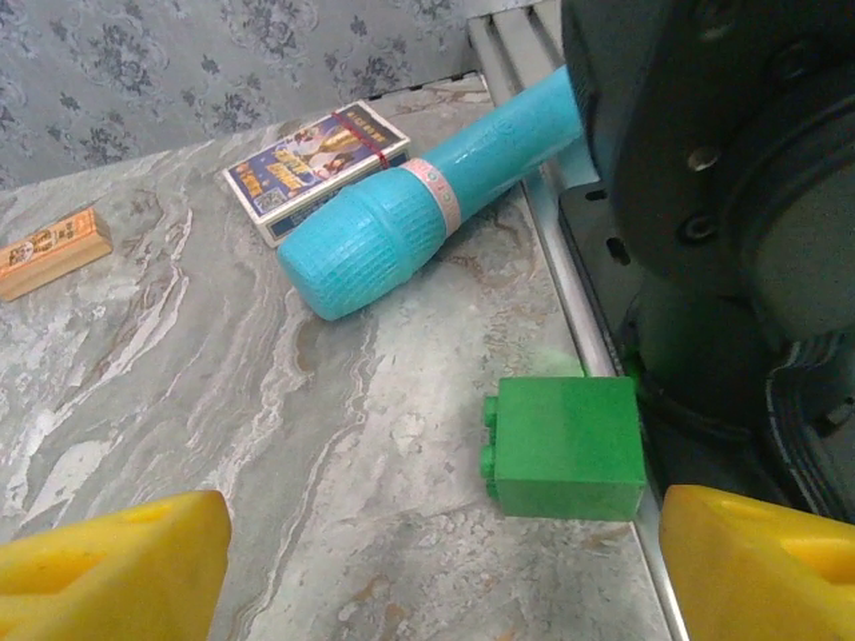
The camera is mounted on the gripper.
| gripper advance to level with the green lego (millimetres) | 43 |
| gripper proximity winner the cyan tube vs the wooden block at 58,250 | cyan tube |
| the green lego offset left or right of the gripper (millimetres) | right by 33 |
